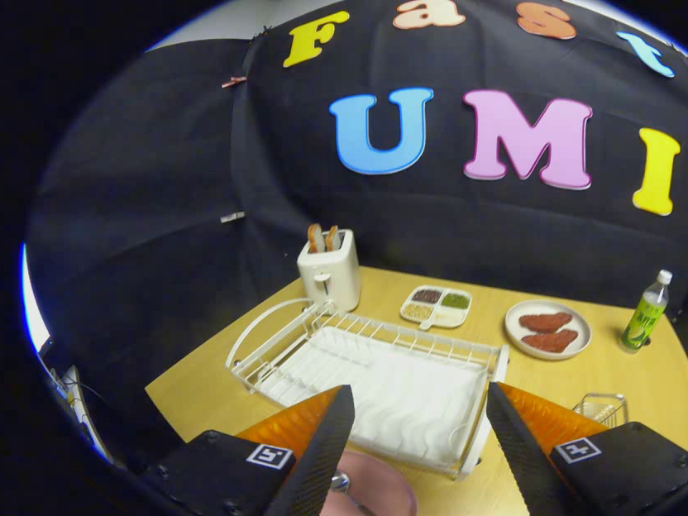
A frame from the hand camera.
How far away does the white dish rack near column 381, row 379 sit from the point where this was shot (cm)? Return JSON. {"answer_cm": 41.7}
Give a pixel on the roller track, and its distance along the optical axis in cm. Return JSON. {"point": null, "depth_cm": null}
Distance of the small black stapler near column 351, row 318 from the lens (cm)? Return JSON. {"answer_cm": null}
